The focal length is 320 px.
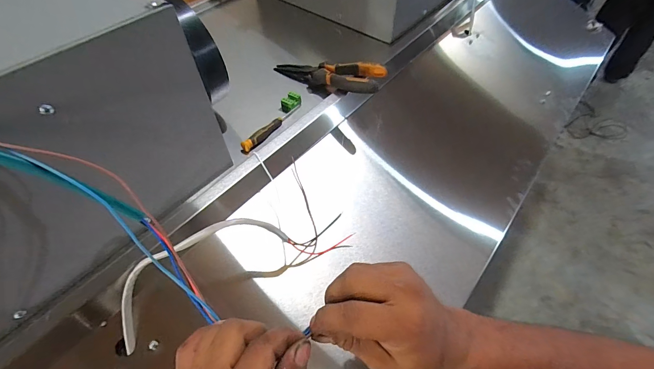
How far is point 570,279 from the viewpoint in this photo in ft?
4.626

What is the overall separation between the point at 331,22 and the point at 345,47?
6.2 centimetres

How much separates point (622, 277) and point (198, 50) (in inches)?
74.03

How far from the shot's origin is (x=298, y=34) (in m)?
0.801

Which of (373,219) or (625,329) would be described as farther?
(625,329)

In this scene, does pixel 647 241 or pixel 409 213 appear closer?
pixel 409 213

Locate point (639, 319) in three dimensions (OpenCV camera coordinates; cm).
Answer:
(132.5, 57.0, 133.6)

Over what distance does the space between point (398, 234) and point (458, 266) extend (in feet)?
0.360

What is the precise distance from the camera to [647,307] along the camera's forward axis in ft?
4.426

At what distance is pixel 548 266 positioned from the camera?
1505mm

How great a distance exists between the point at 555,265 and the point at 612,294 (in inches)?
8.93

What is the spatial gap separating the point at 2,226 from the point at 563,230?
6.463 feet

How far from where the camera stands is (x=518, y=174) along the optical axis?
636 mm

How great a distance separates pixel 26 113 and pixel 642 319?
201.0 centimetres

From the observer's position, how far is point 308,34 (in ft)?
2.553

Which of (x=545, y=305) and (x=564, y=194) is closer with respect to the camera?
(x=545, y=305)

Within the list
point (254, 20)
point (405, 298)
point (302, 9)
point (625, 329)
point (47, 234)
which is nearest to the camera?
point (405, 298)

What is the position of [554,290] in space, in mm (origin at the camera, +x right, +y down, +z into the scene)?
(1009, 468, 1399)

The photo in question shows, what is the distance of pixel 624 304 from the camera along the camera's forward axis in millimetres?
1358

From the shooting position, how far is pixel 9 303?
302 mm

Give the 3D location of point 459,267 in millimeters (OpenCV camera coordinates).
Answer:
(212, 133, 506)

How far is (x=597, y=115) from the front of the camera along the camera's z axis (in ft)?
6.902

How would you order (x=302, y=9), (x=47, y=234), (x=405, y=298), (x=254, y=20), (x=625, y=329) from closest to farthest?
(x=405, y=298) → (x=47, y=234) → (x=302, y=9) → (x=254, y=20) → (x=625, y=329)
